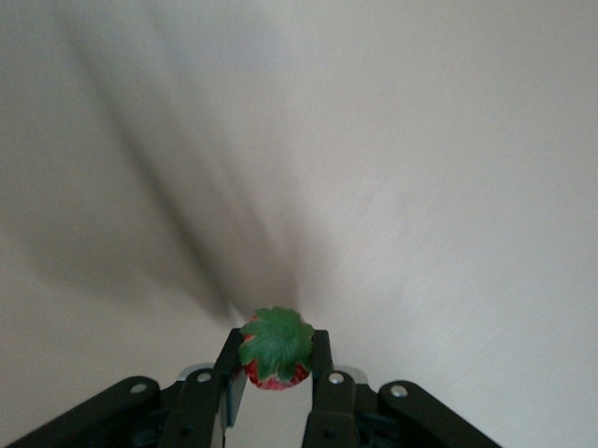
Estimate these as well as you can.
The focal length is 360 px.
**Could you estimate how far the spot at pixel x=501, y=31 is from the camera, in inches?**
6.0 in

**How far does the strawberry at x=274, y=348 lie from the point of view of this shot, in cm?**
13.3 cm

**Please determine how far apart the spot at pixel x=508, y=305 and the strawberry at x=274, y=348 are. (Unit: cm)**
12.6 cm

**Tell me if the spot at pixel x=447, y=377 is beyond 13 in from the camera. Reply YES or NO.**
NO

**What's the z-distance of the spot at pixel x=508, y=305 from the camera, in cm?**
18.3 cm

